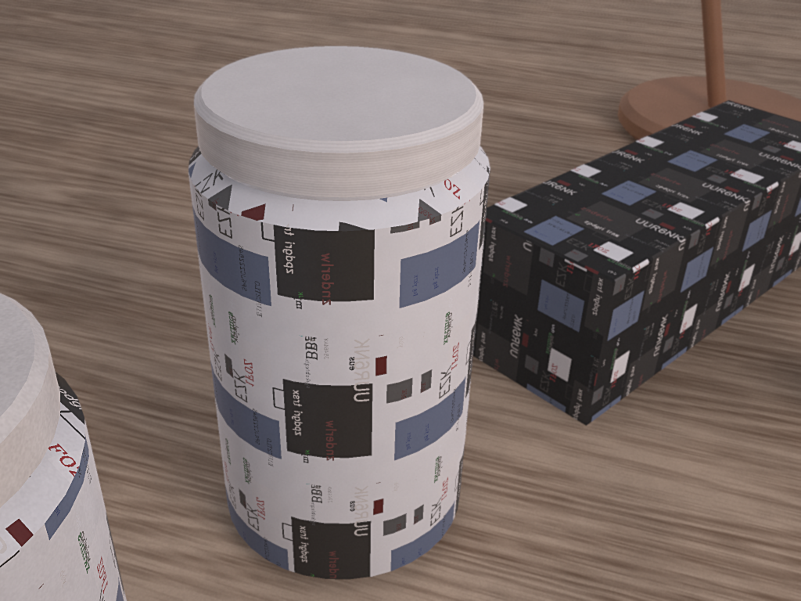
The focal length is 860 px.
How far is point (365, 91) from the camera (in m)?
0.218
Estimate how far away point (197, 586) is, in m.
0.269
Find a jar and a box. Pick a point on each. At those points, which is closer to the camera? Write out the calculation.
Jar: at (340, 297), depth ≈ 20.8 cm
Box: at (638, 255), depth ≈ 31.4 cm
Compare the depths: 20.8 < 31.4
Closer: jar
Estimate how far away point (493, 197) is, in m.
0.503
